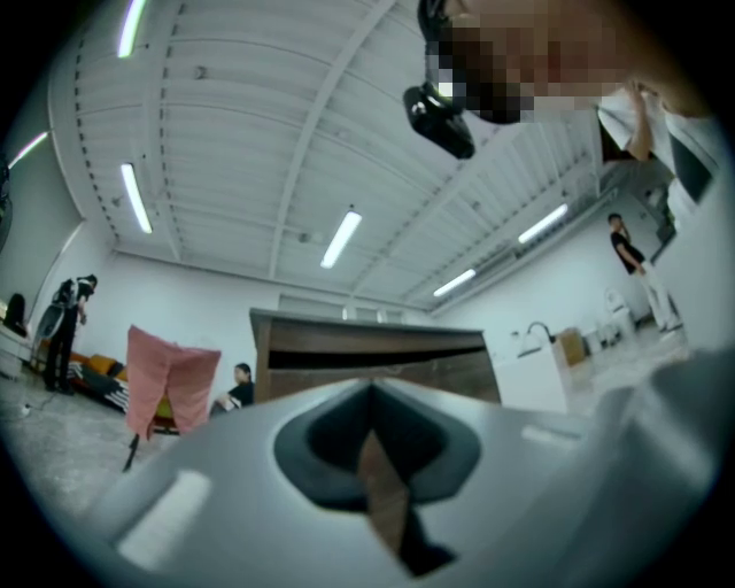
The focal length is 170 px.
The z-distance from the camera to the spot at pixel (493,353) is 386 cm.
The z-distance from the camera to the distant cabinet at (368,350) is 33 cm.
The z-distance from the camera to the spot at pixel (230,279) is 287 cm.
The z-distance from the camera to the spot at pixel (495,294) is 406 cm.
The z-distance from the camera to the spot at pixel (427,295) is 495 cm.
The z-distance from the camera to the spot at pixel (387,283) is 427 cm.
